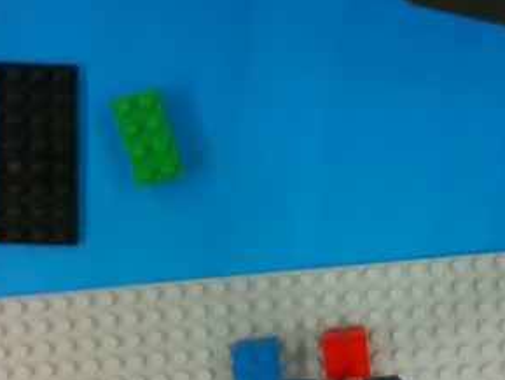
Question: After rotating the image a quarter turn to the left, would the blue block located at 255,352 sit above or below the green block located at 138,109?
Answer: Above.

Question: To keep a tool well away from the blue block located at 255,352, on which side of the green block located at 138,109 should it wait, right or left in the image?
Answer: Left.

